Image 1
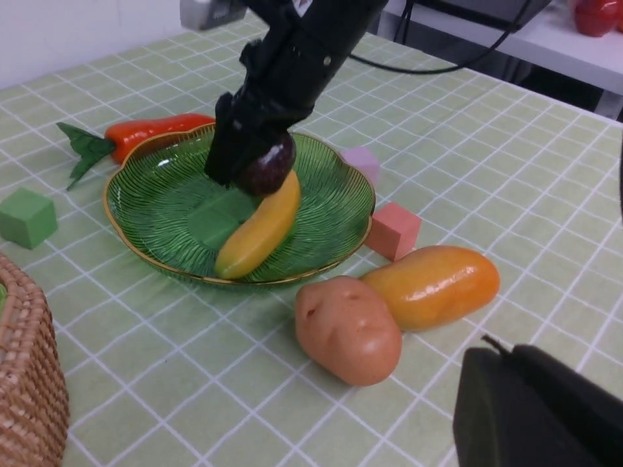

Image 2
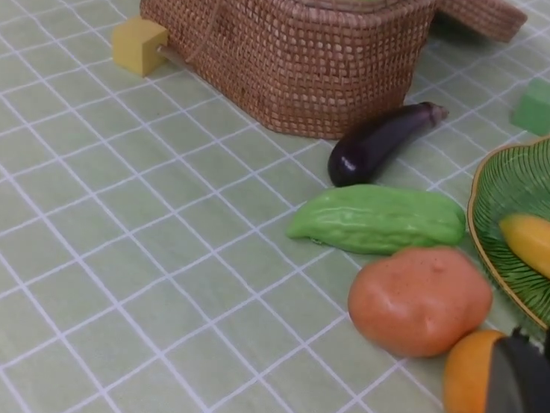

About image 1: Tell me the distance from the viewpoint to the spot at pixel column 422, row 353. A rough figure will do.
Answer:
about 0.47 m
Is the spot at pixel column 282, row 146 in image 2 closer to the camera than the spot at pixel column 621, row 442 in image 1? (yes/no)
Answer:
no
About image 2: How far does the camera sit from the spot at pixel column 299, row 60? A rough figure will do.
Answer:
about 0.53 m
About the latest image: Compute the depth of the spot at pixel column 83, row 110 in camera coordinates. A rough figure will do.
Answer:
about 0.57 m
